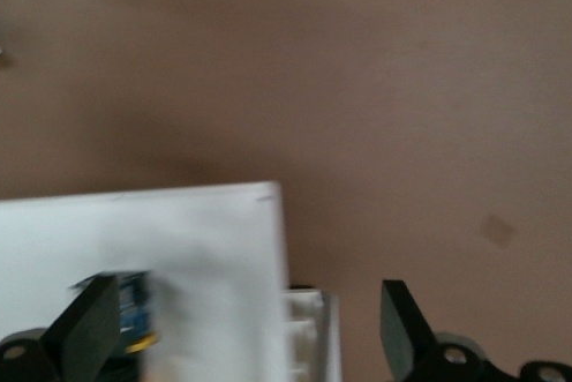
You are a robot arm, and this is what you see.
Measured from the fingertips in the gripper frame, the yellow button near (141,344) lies 62 millimeters left, 60 millimeters down and 58 millimeters forward.
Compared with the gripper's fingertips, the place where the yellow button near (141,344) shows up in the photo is lower.
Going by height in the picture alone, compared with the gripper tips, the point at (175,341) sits lower.
